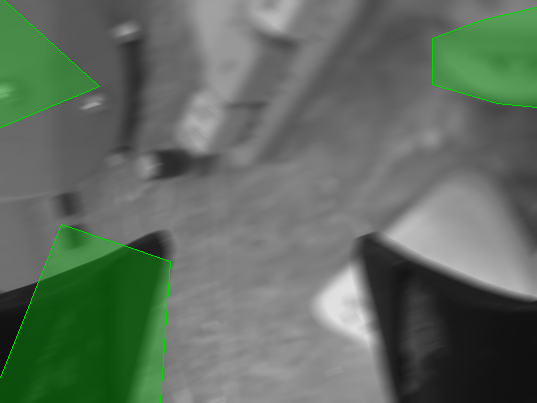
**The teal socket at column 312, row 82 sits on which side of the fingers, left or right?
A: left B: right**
B

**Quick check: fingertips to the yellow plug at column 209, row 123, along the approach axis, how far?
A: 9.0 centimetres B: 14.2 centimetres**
A

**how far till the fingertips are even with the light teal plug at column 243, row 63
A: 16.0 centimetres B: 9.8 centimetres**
B

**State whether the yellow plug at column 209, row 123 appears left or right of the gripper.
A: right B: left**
B

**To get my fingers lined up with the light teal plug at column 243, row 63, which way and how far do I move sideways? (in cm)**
Left 1.5 centimetres

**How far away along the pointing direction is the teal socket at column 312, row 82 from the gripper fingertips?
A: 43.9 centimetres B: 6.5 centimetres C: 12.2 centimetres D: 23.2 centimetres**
C

